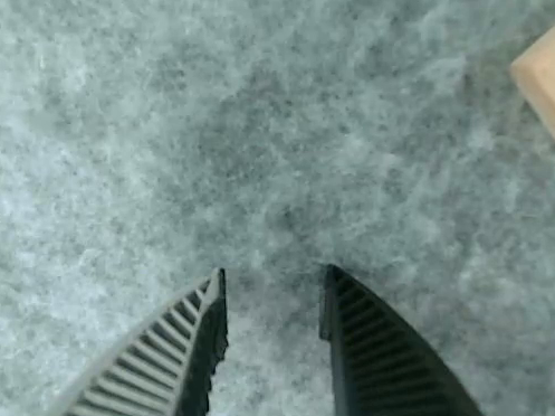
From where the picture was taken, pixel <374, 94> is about 4.3 inches away.
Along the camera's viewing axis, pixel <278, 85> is 4.3 inches out.
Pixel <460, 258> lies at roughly 4.7 inches from the camera.
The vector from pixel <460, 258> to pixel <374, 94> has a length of 1.7 inches.
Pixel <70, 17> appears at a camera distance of 4.2 inches.
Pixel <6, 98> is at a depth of 4.4 inches.
